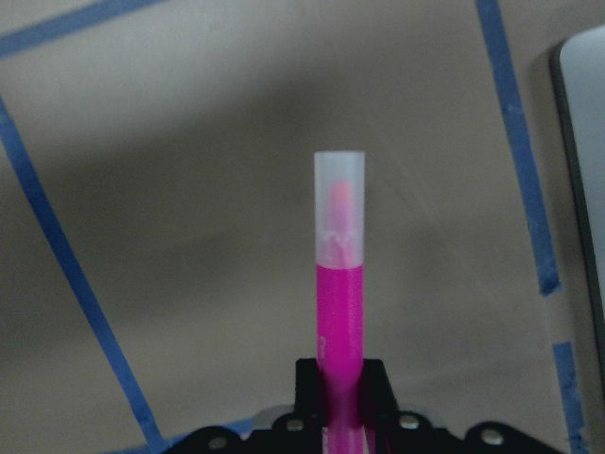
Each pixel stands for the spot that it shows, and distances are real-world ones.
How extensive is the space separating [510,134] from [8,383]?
308 mm

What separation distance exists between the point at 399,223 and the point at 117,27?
16.5 centimetres

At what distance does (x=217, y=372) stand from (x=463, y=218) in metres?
0.159

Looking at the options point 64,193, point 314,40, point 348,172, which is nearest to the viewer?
point 348,172

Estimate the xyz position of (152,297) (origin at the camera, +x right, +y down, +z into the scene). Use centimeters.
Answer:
(-8.3, 3.7, 23.9)

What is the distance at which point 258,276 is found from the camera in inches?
9.22

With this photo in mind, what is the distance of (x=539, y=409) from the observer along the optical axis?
9.85 inches

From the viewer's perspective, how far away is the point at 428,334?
24.0 cm

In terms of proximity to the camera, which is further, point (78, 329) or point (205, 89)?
point (78, 329)

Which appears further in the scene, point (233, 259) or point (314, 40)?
point (233, 259)

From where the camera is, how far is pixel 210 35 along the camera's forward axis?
20.5cm

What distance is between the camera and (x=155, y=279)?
0.236 m

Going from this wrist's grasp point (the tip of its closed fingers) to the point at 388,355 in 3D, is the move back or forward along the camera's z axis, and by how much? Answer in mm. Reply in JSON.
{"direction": "forward", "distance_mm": 84}

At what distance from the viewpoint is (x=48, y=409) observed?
0.848 ft

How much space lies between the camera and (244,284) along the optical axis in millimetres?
235

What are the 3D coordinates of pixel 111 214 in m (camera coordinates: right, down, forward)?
(-0.101, -0.008, 0.227)

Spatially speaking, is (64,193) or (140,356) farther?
(140,356)

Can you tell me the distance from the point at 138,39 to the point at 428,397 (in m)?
0.242

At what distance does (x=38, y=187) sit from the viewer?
0.225 m

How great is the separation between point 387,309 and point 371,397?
0.108 meters

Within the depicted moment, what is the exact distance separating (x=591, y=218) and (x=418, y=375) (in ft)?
0.396

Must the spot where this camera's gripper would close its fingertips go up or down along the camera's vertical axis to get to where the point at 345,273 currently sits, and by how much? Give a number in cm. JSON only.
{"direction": "up", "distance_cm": 4.3}

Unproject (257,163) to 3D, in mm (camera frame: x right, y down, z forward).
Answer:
(-24, -33, 219)

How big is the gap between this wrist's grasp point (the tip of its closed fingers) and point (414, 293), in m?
0.090

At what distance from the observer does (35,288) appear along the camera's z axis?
0.239 m

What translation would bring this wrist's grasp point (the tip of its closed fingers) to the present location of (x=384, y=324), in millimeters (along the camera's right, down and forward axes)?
(31, -5, 79)

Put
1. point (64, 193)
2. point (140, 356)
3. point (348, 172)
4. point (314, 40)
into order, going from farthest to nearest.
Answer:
point (140, 356) > point (64, 193) > point (314, 40) > point (348, 172)
